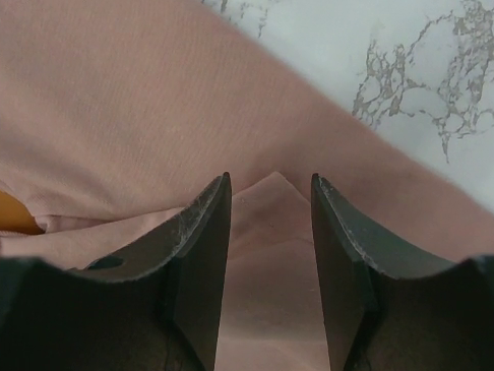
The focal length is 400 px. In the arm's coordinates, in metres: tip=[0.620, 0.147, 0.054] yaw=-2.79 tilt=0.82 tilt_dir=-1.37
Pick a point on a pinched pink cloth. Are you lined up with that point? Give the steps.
Pinched pink cloth: at (107, 95)
Spot straight below the gripper: (263, 176)
Gap right in the picture ≈ -0.065 m
Gap up in the picture ≈ 0.035 m
Picture right, in the arm's axes = (cos(yaw), sin(yaw)) = (cos(-2.79), sin(-2.79)) = (-0.939, -0.344)
Picture up, in the arm's axes = (-sin(yaw), cos(yaw)) = (0.344, -0.939)
Move = gap right × picture right + gap up × picture up = -0.065 × (-0.939, -0.344) + 0.035 × (0.344, -0.939) = (0.073, -0.011) m
Target = tip + move = (0.620, 0.147) + (0.073, -0.011) = (0.693, 0.136) m
Distance to move = √(0.073² + (-0.011)²) = 0.074 m
Lined up (within 0.02 m)? 0.074 ≥ 0.02, so no
